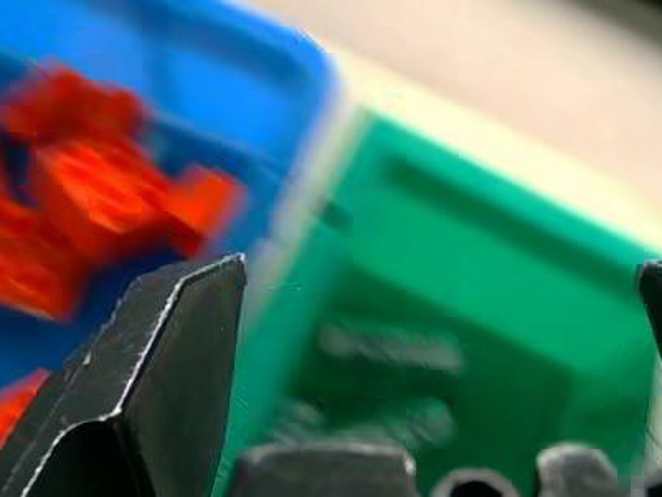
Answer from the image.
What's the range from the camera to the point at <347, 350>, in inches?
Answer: 9.6 in
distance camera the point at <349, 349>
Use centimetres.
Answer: 24.5 cm
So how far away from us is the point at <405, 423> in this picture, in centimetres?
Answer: 23.8 cm
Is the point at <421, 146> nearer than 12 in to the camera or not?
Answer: Yes
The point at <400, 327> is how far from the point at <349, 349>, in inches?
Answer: 0.8 in
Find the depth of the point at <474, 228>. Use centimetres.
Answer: 22.9 cm
